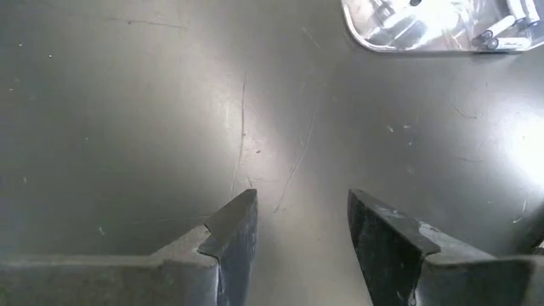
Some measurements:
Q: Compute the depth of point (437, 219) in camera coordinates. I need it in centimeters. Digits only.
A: 21.3
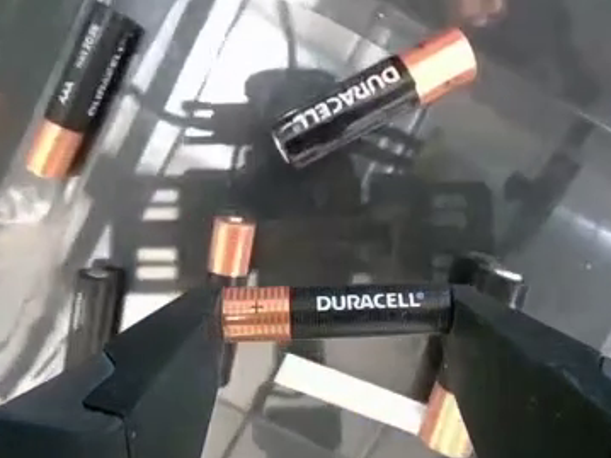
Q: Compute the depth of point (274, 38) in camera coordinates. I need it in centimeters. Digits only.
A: 13.6
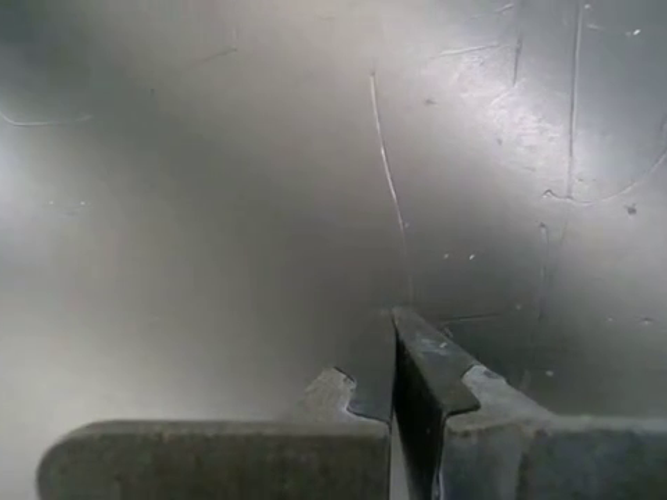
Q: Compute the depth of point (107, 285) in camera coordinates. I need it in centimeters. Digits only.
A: 16.7
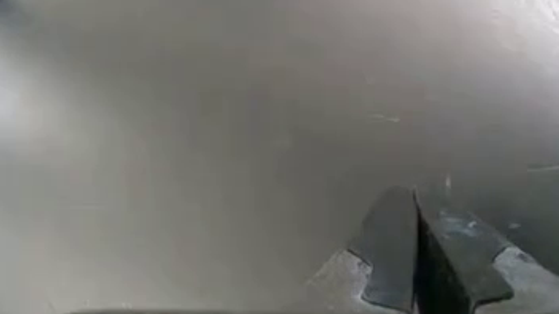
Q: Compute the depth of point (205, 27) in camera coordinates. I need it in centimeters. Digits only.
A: 17.6
